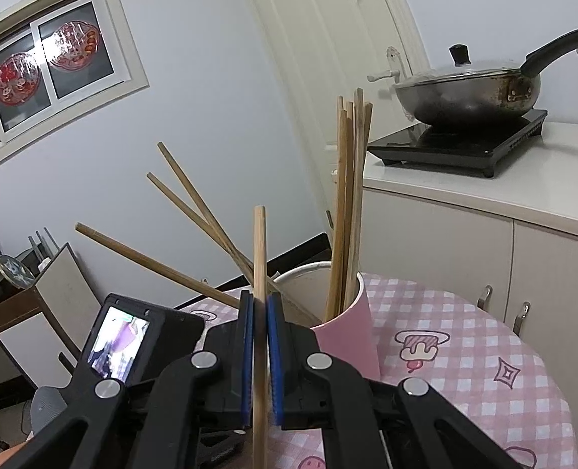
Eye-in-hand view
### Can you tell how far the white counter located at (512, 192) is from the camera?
roughly 317 mm

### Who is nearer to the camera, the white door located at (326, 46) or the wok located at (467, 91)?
the wok

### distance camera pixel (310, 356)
roughly 84 mm

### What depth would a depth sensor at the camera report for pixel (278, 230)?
roughly 1788 mm

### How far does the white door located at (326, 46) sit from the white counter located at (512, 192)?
roughly 1077 mm

